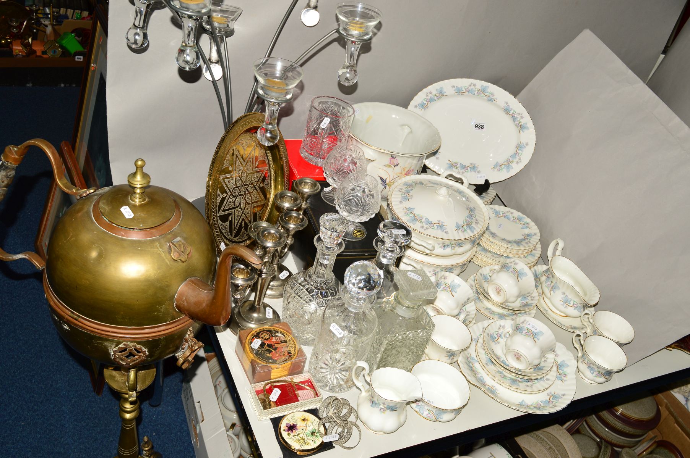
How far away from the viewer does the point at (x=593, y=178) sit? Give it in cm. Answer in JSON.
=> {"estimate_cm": 184}
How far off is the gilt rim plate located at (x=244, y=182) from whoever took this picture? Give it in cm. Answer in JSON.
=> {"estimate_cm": 155}
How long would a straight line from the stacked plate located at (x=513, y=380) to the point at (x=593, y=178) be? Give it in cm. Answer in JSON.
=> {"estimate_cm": 63}
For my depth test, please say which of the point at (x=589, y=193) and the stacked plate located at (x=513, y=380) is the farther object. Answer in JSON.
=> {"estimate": "point at (x=589, y=193)"}
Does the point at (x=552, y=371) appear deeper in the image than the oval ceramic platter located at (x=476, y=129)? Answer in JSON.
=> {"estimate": false}
